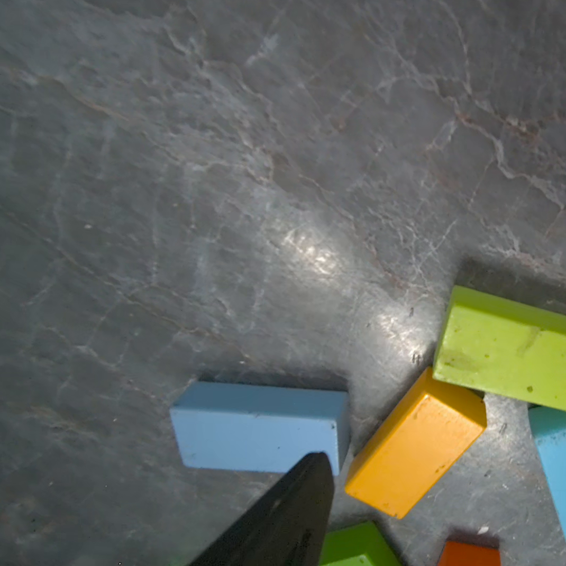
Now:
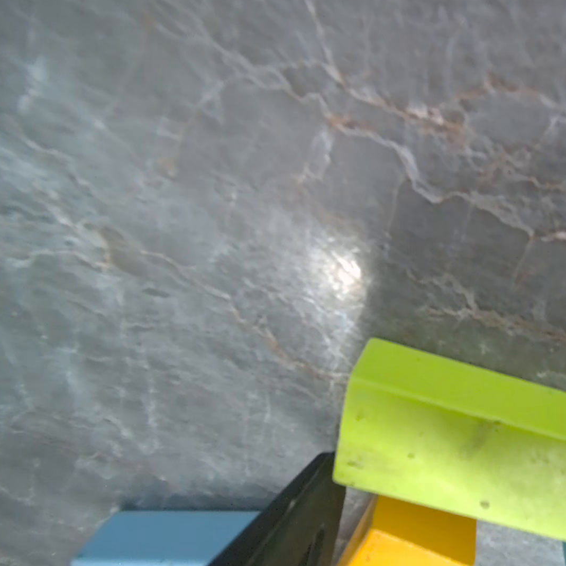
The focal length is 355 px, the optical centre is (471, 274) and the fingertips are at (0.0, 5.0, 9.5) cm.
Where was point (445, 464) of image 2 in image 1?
[507, 361]
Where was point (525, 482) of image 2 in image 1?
[557, 372]
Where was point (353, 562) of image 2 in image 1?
[402, 420]
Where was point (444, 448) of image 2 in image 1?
[507, 349]
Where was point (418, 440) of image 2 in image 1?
[492, 344]
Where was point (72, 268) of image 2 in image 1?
[239, 178]
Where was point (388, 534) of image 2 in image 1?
[436, 400]
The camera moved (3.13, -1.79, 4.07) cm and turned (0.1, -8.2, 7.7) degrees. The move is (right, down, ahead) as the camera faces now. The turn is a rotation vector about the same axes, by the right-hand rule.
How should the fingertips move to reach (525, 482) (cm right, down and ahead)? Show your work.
In image 1: (557, 372)
Lens distortion: small
With the camera's turn undone = (557, 372) rotated by (-0.1, 8.2, -7.7) degrees = (626, 361)
Disparity in y = 361 - 482 = -121 px
Pixels from centre = 361 - 274 = 87 px
Depth = (focal length × move down - pixels from centre × move ahead) / disparity = (355 × (-1.79) - 87 × 4.07) / (-121) = (-635.45 - 354.09) / (-121) = -989.54 / (-121) = 8.2 cm
Right of the camera ≈ 1.2 cm
Down from the camera ≈ 4.5 cm
From the fingertips = (right, down, depth) - fingertips = (1.2, 4.5, 8.2) - (0.0, 5.0, 9.5) = (1.2, -0.5, -1.3) cm
Would closing now pinch that exact spot? maybe
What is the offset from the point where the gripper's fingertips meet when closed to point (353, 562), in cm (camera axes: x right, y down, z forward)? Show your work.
In image 1: (402, 420)
Lens distortion: small
With the camera's turn undone = (402, 420) rotated by (-0.1, 8.2, -7.7) degrees = (473, 423)
Disparity in y = 423 - 562 = -139 px
Pixels from centre = 423 - 274 = 149 px
Depth = (focal length × move down - pixels from centre × move ahead) / disparity = (355 × (-1.79) - 149 × 4.07) / (-139) = (-635.45 - 606.43) / (-139) = -1241.88 / (-139) = 8.9 cm
Right of the camera ≈ -3.0 cm
Down from the camera ≈ 6.8 cm
From the fingertips = (right, down, depth) - fingertips = (-3.0, 6.8, 8.9) - (0.0, 5.0, 9.5) = (-3.0, 1.8, -0.6) cm
Would closing now pinch that exact spot? maybe
